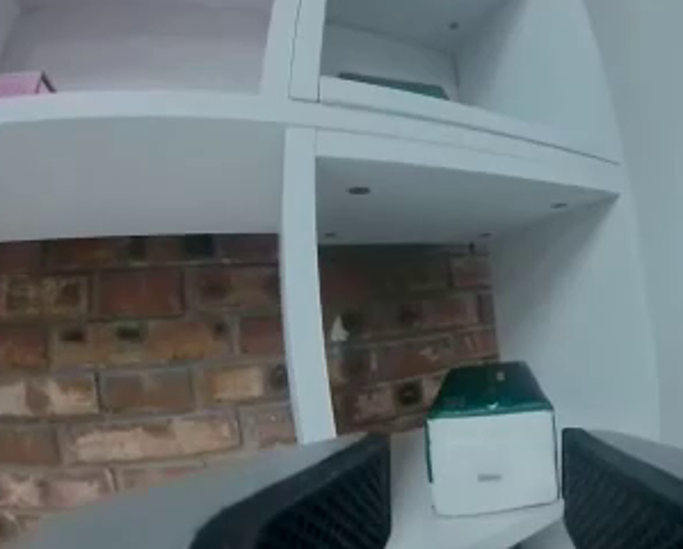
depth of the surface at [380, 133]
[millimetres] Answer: 189
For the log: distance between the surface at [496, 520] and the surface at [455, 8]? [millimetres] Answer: 596
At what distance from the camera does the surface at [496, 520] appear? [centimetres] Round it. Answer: 18
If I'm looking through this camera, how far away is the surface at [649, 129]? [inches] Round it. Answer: 8
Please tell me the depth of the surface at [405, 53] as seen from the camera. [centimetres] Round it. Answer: 48
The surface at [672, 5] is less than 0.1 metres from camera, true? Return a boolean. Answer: False
